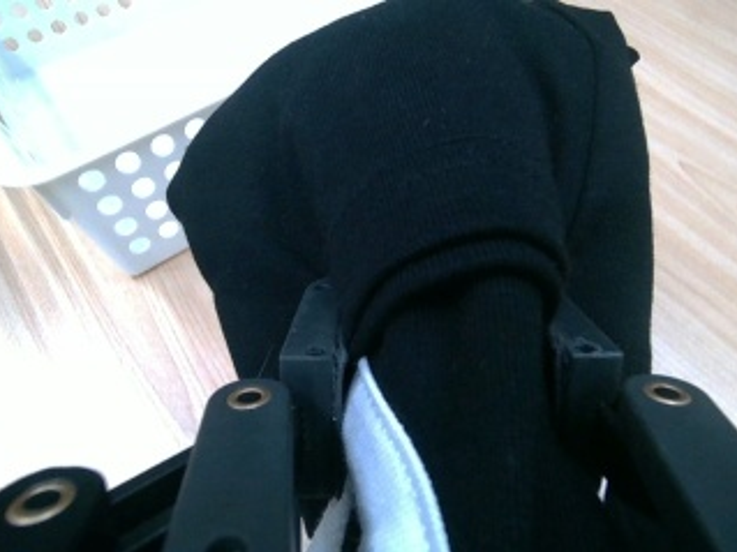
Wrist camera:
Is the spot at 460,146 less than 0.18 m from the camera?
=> yes
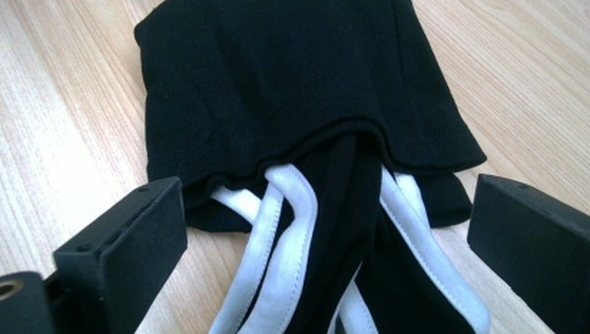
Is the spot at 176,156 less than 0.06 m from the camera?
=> no
